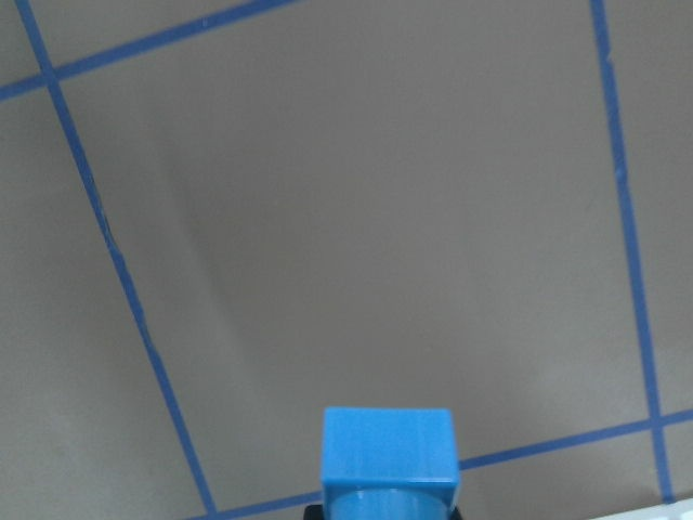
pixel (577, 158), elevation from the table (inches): 0
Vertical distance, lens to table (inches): 16
